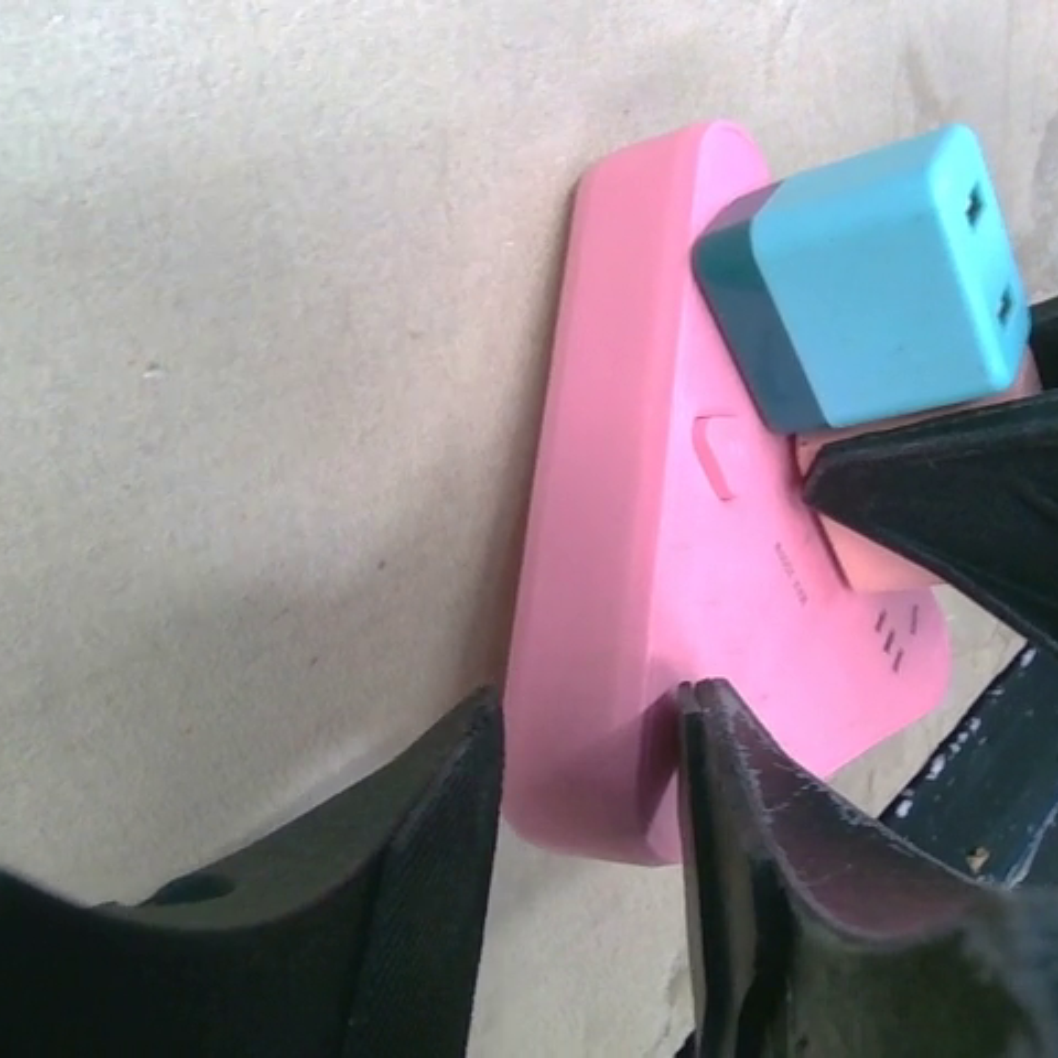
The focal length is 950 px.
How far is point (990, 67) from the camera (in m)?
0.308
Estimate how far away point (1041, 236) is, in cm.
33.9
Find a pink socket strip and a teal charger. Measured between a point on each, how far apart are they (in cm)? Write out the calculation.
Pink socket strip: at (682, 578), depth: about 15.5 cm
Teal charger: at (856, 274), depth: about 14.8 cm
Gap across the image: about 5.5 cm
Depth gap = 15.5 - 14.8 = 0.7 cm
Distance = sqrt(gap across the image^2 + depth gap^2) = sqrt(5.5^2 + 0.7^2) = 5.5 cm
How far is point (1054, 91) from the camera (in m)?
0.340
